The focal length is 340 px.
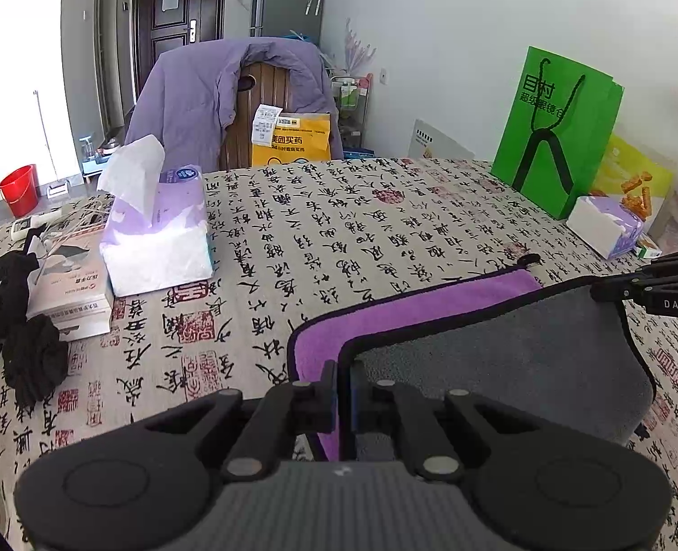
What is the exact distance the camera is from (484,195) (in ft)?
1.669

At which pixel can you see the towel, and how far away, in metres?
(503, 355), 0.195 metres

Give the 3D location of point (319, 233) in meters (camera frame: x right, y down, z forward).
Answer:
(-0.022, -0.047, 0.377)

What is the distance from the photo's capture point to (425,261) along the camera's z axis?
0.356 metres

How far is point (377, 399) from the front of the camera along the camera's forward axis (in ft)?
0.315

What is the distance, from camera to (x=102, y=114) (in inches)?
93.85

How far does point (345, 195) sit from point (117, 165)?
0.974 ft

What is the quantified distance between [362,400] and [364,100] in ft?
6.832

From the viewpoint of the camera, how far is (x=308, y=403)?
95 millimetres

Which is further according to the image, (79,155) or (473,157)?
(79,155)

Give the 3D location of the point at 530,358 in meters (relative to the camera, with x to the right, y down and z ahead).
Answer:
(0.132, 0.056, 0.200)

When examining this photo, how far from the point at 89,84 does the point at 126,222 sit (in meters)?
3.004

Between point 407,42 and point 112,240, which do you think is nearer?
point 112,240

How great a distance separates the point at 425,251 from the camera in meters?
0.372

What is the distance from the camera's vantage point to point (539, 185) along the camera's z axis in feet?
1.657

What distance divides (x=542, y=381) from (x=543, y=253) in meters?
0.271

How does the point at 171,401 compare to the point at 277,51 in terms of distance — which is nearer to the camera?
the point at 171,401

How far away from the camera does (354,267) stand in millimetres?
338

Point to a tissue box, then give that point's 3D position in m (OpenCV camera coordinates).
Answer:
[159,238], at (-0.152, -0.032, 0.255)
